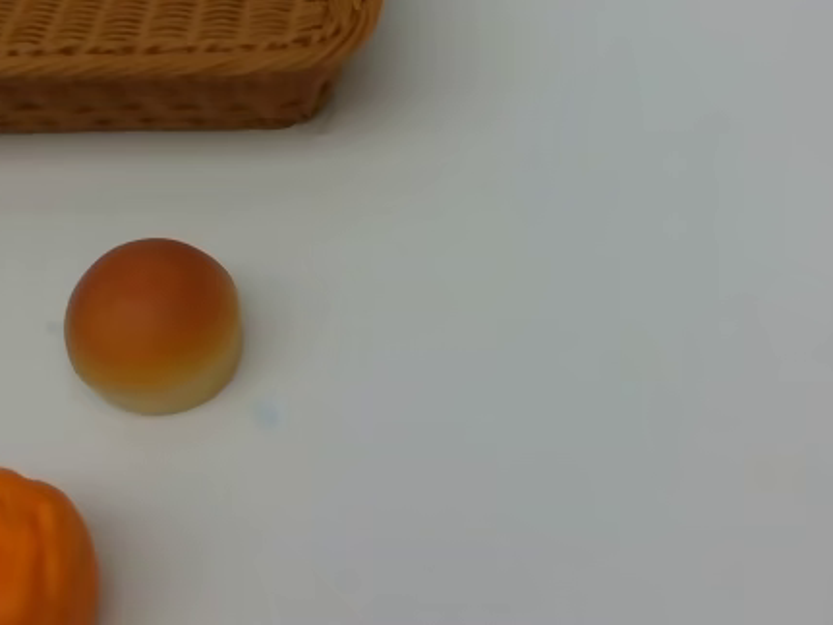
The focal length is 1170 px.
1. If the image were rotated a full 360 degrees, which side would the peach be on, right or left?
left
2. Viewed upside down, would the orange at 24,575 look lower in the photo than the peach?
no
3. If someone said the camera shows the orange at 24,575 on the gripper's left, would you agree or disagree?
agree
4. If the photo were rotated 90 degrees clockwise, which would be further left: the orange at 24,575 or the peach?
the orange
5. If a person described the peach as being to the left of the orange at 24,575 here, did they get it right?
no
